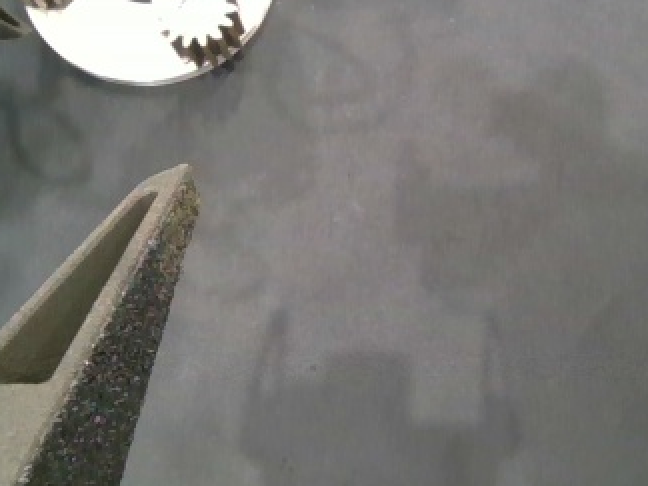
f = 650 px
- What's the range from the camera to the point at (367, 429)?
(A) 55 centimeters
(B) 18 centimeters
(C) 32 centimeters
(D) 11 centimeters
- C
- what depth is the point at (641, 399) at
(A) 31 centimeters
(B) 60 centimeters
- A
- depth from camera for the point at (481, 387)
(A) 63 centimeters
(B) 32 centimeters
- B
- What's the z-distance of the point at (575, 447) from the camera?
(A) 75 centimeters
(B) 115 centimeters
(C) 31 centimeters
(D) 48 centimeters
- C
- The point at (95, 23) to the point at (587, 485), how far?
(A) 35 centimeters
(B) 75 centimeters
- A
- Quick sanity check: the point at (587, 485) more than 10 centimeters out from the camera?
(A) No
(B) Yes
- B
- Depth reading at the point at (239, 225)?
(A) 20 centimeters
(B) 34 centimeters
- B
